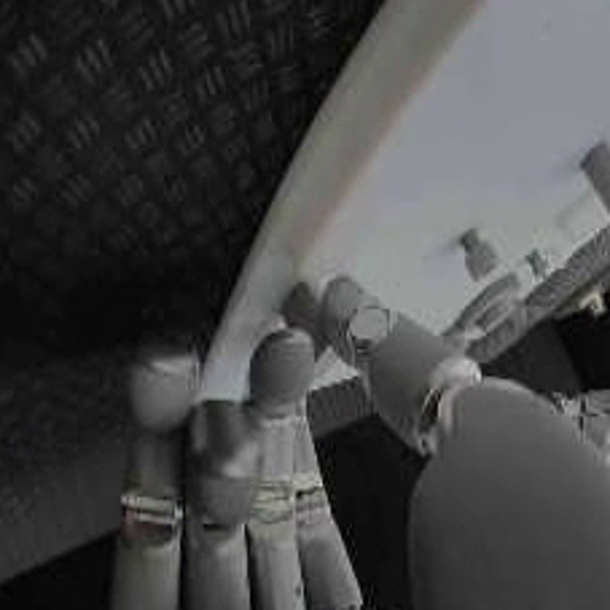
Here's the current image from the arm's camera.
Prompt: Say the depth of pixel (253, 55).
Options: 1.4 inches | 2.9 inches
Response: 2.9 inches

Prompt: How long would a straight line from pixel (253, 55) to pixel (92, 245) be?
Options: 5.2 inches | 8.3 inches | 3.3 inches | 2.0 inches
Response: 2.0 inches

Prompt: Depth of pixel (442, 229) minus depth of pixel (404, 108)?
Options: 1.0 inches | 1.9 inches
Response: 1.9 inches

Prompt: Any idea how far pixel (76, 286) is from pixel (404, 108)?
Options: 1.7 inches | 2.4 inches | 4.9 inches | 3.4 inches
Response: 3.4 inches

Prompt: what is distance of pixel (76, 286) to the camera
Options: 6.7 inches | 3.5 inches
Response: 3.5 inches

Prompt: How far is pixel (442, 229) to pixel (425, 194) (inches)?
Response: 1.0 inches.

Prompt: For this image, determine the depth of pixel (92, 245).
Options: 3.3 inches | 5.3 inches
Response: 3.3 inches

